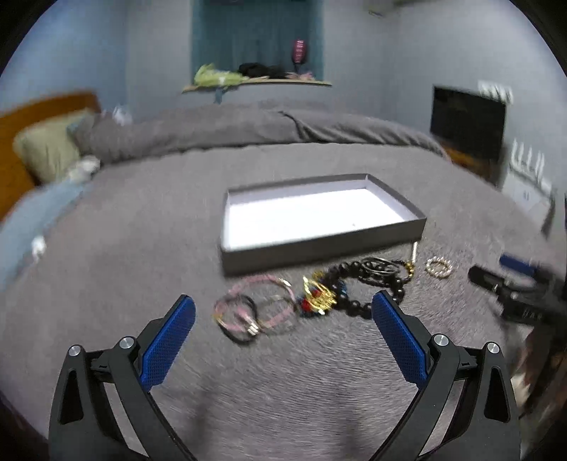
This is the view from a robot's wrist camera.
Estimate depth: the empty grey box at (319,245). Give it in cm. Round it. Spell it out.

twenty-five centimetres

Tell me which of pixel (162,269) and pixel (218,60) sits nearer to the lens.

pixel (162,269)

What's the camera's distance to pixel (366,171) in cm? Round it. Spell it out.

fifty-five centimetres

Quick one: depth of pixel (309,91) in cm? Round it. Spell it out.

two hundred four centimetres

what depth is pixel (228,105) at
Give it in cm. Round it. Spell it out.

one hundred nineteen centimetres

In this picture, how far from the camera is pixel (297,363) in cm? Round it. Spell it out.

sixteen centimetres

